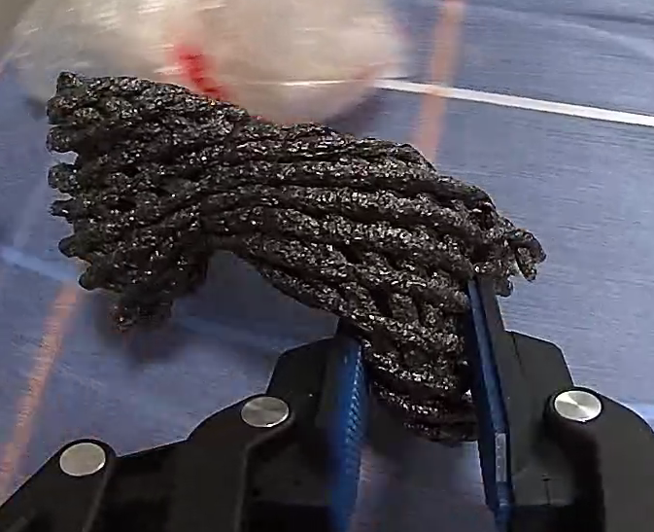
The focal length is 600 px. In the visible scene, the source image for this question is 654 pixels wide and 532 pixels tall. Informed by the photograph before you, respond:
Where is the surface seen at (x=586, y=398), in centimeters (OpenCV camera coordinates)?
(3.4, 1.9, 7.5)

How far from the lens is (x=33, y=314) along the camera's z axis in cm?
16.1

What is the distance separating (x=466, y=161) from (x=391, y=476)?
0.089m

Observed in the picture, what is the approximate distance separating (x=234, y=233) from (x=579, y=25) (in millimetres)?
144

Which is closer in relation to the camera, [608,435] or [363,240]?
[608,435]

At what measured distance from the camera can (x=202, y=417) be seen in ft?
0.471

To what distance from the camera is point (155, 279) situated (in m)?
0.119

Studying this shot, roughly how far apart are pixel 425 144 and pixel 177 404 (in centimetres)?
9.9

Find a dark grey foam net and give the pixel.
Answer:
(283,210)

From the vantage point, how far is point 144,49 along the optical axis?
13.8 centimetres

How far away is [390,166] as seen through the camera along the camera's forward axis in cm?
10.5

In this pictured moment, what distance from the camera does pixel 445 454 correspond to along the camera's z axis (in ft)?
0.428

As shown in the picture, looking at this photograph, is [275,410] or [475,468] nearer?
[275,410]

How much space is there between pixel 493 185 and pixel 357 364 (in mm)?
85

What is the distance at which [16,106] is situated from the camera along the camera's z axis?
196mm

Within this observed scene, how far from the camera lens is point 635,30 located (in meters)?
0.176

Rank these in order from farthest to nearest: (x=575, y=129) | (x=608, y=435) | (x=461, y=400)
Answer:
1. (x=575, y=129)
2. (x=461, y=400)
3. (x=608, y=435)

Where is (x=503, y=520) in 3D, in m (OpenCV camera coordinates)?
(0.021, 0.033, 0.068)
